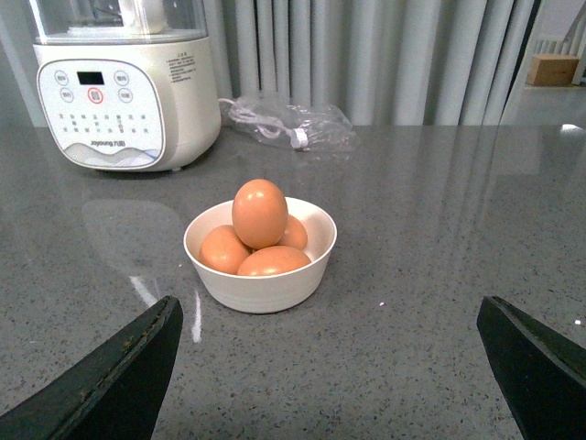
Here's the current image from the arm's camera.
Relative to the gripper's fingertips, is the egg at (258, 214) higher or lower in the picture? Higher.
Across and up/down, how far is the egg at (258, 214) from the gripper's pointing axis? Left: 3 centimetres / down: 6 centimetres.
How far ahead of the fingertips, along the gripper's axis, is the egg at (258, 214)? 16 centimetres.
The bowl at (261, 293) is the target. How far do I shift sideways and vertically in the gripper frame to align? Left: 3 centimetres / down: 10 centimetres.
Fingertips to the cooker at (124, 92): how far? 42 centimetres.
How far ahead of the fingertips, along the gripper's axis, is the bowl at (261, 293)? 12 centimetres.
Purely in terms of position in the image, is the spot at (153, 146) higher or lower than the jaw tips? Higher.
